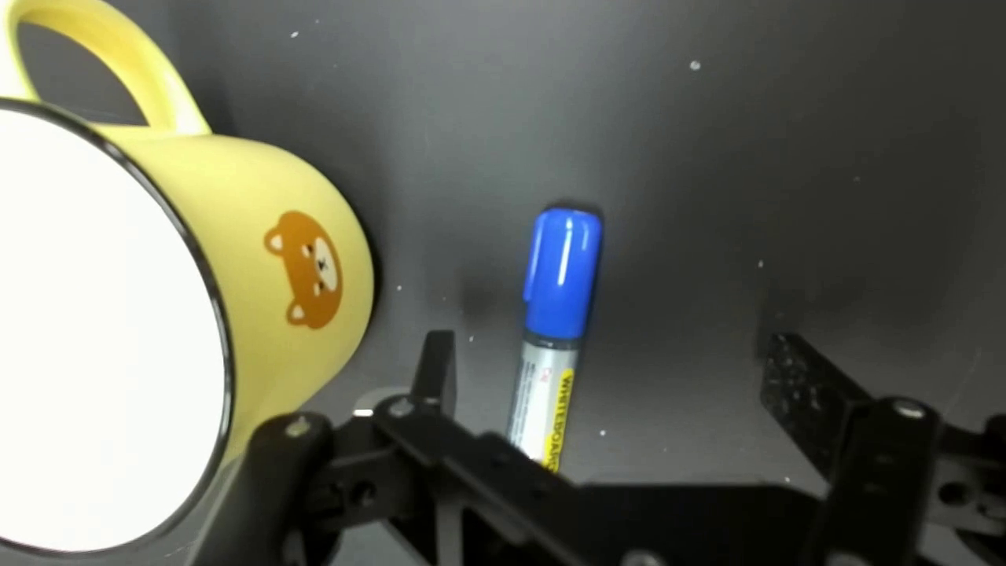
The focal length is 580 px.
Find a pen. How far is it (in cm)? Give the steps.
Position in the image: (567, 229)
Opposite edges: (524, 333), (579, 343)
Size in the image = sqrt((579 - 524)**2 + (343 - 333)**2) = 56 px
Physical size ~ 1.7 cm
Distance from the camera = focal length * physical size / size in the image = 580 * 1.7 / 56 = 17.6 cm
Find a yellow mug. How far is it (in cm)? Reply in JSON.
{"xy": [186, 281], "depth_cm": 10.8}
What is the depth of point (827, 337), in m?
0.172
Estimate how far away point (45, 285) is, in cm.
11.2
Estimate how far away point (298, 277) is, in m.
0.139
